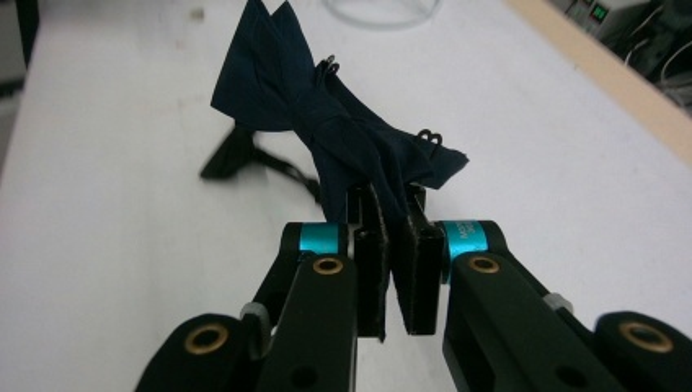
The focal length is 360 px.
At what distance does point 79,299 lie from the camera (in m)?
0.223

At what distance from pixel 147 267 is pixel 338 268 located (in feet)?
0.697

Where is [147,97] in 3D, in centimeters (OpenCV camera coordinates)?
(-18.3, -9.0, 32.6)

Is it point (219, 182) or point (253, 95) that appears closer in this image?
point (253, 95)

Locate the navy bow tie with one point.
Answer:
(327, 123)

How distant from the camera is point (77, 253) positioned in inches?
9.45

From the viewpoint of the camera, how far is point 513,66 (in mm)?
340

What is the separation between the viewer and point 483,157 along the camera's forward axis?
27.9 centimetres

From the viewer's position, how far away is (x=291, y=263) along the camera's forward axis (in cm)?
7.9

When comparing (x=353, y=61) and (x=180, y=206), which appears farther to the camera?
(x=353, y=61)

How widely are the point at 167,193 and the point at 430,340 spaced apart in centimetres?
21.1

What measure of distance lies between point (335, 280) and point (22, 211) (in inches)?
12.10

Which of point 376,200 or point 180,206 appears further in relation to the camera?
point 180,206

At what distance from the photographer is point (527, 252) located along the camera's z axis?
234 mm

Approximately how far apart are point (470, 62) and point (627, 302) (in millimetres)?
239

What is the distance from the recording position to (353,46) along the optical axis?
0.361 m

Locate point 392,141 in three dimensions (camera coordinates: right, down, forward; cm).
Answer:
(1.4, -1.6, 10.9)

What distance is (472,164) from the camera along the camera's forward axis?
275 millimetres
